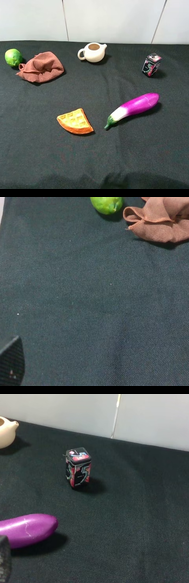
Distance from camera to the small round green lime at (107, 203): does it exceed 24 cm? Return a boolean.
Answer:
true
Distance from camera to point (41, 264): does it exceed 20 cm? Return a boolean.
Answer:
true
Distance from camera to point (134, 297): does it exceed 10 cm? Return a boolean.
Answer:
true
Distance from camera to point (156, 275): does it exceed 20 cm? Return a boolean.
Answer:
true
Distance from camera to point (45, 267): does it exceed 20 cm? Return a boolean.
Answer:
true
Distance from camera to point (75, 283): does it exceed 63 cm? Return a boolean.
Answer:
false
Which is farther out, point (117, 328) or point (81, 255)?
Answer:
point (81, 255)
